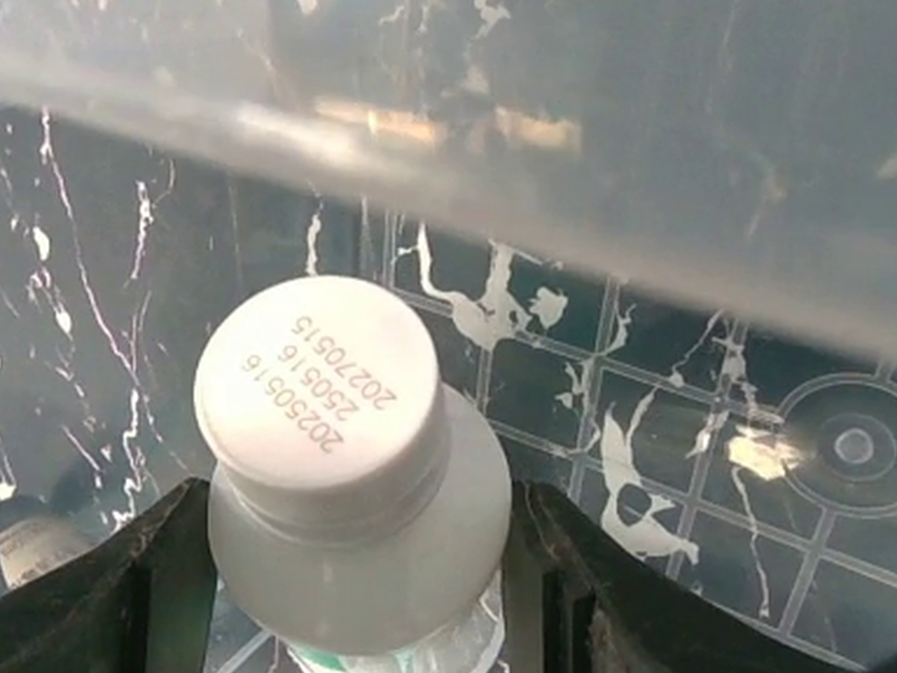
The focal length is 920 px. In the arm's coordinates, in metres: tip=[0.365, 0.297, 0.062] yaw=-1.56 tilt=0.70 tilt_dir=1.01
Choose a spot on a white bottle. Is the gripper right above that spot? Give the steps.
White bottle: at (358, 487)
Spot straight below the gripper: (495, 389)
Offset right in the picture ≈ 0.021 m (as if seen from straight overhead; perspective puts the point's pixel left of the landing spot)
Offset up in the picture ≈ 0.028 m (as if seen from straight overhead; perspective puts the point's pixel below the landing spot)
Picture right, in the arm's axes = (cos(yaw), sin(yaw)) = (cos(-1.56), sin(-1.56)) = (0.011, -1.000)
Picture up, in the arm's axes = (-sin(yaw), cos(yaw)) = (1.000, 0.011)
Move = offset right × picture right + offset up × picture up = 0.021 × (0.011, -1.000) + 0.028 × (1.000, 0.011) = (0.028, -0.021) m
New position = tip + move = (0.365, 0.297) + (0.028, -0.021) = (0.393, 0.276) m
Distance to move = √(0.028² + (-0.021)²) = 0.035 m
Lined up (within 0.02 m)? 0.035 ≥ 0.02, so no
